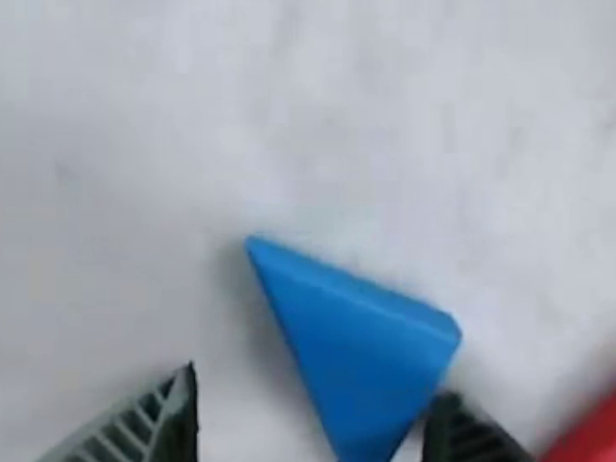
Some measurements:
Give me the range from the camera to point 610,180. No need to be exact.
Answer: 11 cm
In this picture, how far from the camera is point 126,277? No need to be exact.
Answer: 11 cm
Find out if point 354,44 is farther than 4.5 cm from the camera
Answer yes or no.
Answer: yes
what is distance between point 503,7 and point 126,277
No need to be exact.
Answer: 6 cm
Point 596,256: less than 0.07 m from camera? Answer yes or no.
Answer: no
